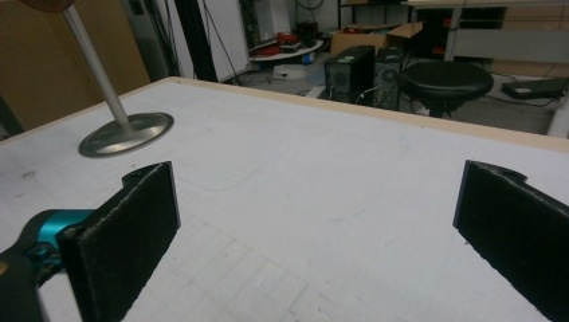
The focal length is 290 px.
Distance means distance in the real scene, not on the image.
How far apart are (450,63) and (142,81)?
1788 mm

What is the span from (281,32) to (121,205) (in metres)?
3.213

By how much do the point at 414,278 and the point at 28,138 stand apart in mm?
640

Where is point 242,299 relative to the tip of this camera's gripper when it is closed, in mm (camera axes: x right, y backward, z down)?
(-39, -94, 92)

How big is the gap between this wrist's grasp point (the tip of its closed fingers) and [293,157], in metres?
0.239

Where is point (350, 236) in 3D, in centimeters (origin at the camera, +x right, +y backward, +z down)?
(5.5, -24.1, 6.3)

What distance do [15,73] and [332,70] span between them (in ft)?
5.381

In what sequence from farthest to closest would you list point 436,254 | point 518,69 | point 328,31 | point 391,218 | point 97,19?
point 328,31
point 518,69
point 97,19
point 391,218
point 436,254

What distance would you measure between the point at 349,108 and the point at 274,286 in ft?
1.019

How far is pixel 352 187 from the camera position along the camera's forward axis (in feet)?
0.957

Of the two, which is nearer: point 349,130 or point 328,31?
point 349,130

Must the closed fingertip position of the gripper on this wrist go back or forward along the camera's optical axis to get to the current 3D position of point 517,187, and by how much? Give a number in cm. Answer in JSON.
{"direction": "back", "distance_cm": 4.2}

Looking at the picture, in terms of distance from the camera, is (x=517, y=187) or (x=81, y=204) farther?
(x=81, y=204)

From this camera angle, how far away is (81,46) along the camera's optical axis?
1.283 feet

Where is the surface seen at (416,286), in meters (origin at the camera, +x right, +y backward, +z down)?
(0.090, -0.198, 0.086)

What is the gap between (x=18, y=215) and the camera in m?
0.327

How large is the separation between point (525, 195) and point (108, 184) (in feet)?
1.308

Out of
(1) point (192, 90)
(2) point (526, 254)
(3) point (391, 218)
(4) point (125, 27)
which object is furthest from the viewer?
(4) point (125, 27)

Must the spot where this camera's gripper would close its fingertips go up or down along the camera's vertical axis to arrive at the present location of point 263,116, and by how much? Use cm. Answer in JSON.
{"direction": "up", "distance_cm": 7.7}

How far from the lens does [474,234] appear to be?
84mm

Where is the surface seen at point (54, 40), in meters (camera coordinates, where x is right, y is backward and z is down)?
(-1.212, -1.525, -0.630)

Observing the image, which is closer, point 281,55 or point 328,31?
point 281,55

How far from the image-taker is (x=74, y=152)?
445mm

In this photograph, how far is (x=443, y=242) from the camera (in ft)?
0.736

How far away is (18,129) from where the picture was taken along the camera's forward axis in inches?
79.62

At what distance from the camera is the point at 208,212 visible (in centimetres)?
28.8

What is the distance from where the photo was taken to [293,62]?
119.71 inches
